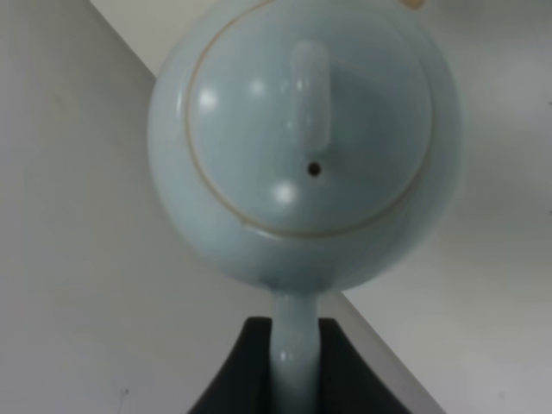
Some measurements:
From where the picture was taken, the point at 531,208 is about 19.5 cm away.
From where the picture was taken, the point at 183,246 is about 31.9 cm away.
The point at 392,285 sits 26.8 cm from the camera.
